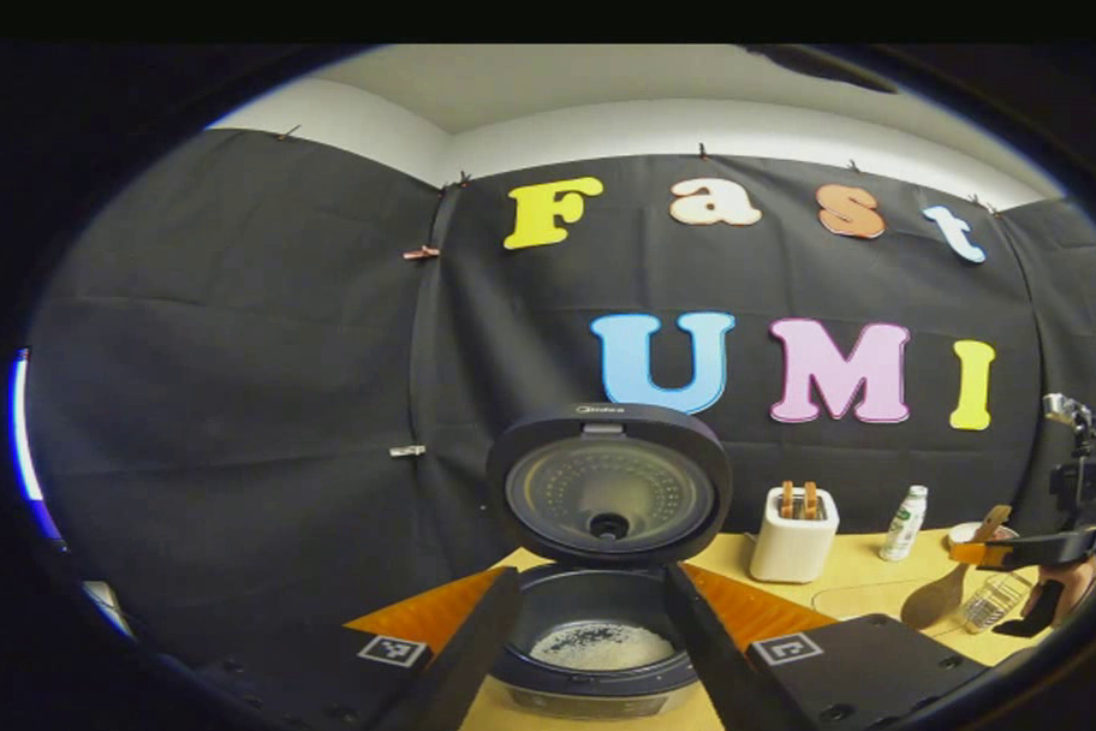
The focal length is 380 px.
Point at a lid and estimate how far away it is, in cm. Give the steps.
Pixel: (608, 470)
Opposite edges: (489, 485), (730, 485)
Span in pixels = 730 - 489 = 241 px
Real span: about 24.1 cm
Depth = focal length * real span / span in pixels = 380 * 24.1 / 241 = 38.0 cm
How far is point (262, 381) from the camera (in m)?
0.629
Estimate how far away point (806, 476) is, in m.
0.821
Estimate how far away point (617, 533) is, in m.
0.418
